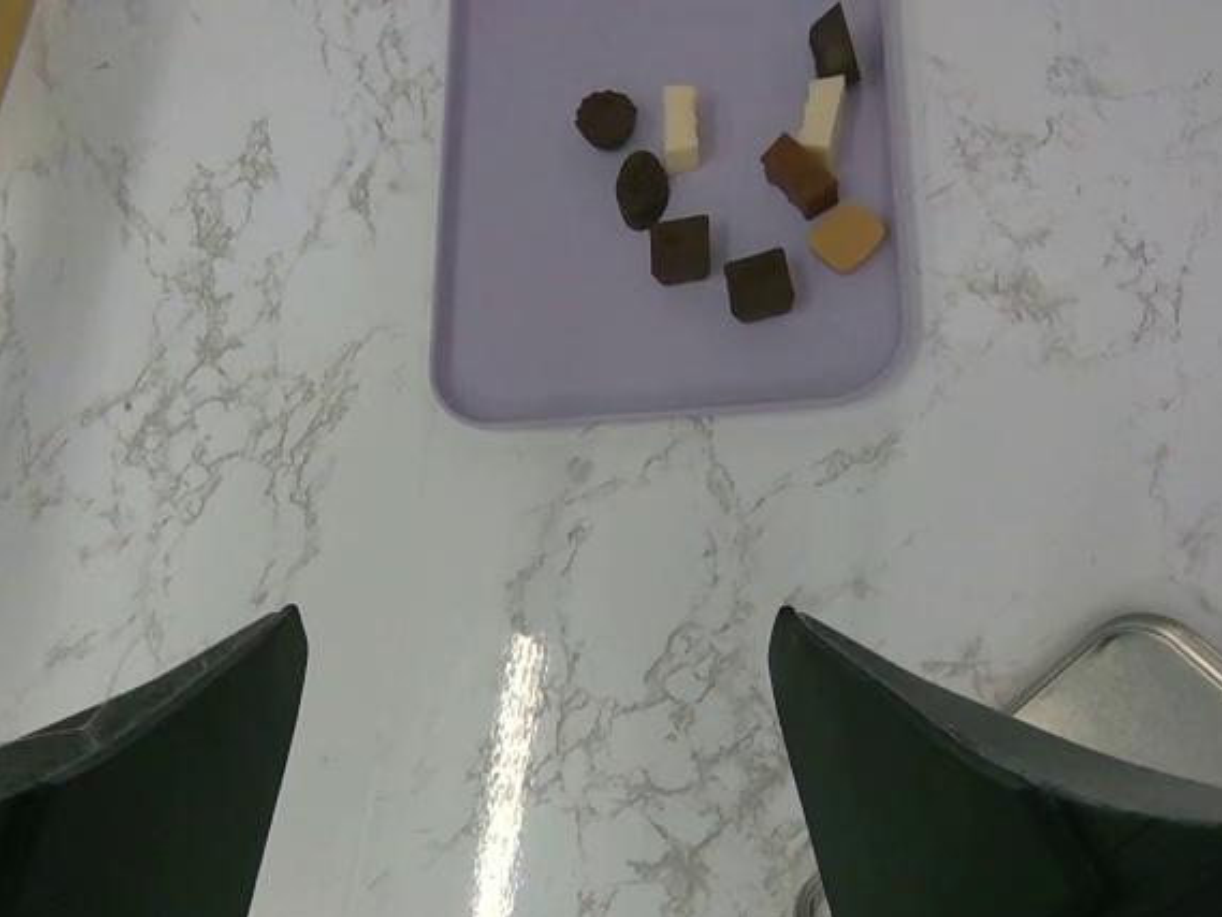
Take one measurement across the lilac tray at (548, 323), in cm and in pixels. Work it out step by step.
True size ≈ 22.9 cm
Edge pixels: (441, 213), (909, 213)
Apparent size = 909 − 441 = 468 px
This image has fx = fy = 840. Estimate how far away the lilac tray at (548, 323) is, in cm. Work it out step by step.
Depth = focal length × true size / apparent size = 840 × 22.9 / 468 = 41.1 cm
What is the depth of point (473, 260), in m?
0.433
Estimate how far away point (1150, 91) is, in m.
0.350
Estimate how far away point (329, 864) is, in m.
0.396
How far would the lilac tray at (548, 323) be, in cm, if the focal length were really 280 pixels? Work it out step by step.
Depth = focal length × true size / apparent size = 280 × 22.9 / 468 = 13.7 cm
